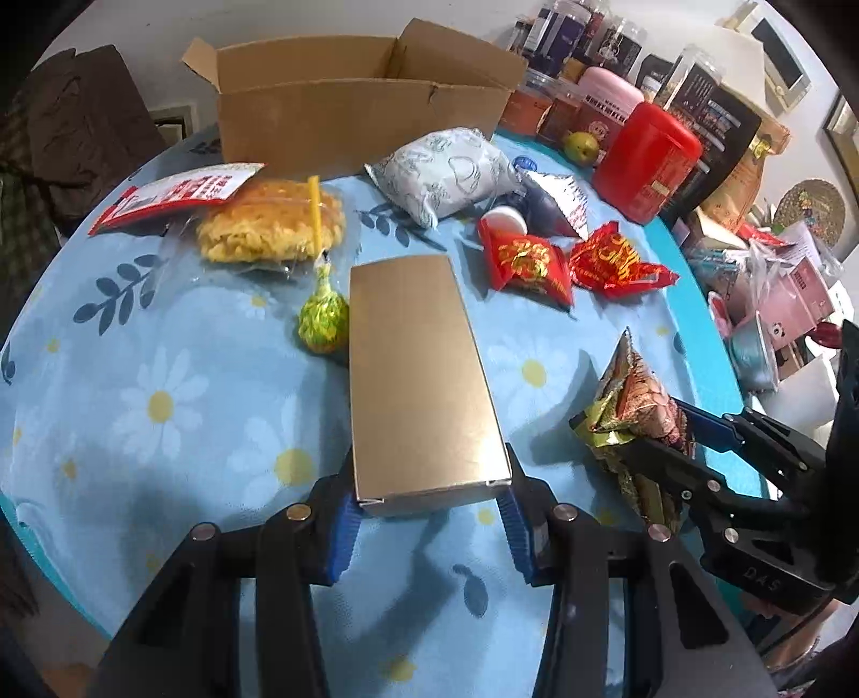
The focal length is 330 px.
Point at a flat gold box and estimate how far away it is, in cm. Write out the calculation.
Location: (419, 376)
Edges: (349, 393), (485, 375)
Size in the image = √((485 - 349)² + (393 - 375)²) = 137 px
Real size ≈ 4.3 cm
Distance = focal length · real size / size in the image = 330 · 4.3 / 137 = 10.4 cm
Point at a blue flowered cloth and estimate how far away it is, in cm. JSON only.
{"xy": [161, 408], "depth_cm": 11.2}
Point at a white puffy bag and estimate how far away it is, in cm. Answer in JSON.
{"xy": [446, 177], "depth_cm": 18.6}
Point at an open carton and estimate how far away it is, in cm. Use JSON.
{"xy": [349, 118], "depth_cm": 17.1}
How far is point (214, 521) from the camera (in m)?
0.099
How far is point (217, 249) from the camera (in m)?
0.133
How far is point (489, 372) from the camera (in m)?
0.165
